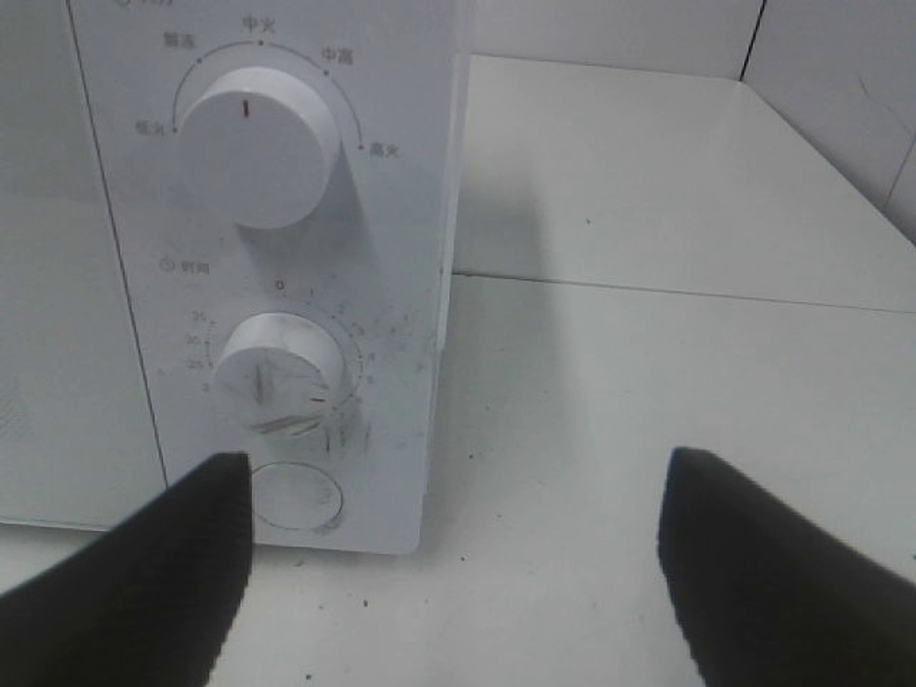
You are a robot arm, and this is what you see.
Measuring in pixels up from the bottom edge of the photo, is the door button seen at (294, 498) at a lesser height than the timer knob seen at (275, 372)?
yes
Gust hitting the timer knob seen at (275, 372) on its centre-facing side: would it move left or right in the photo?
left
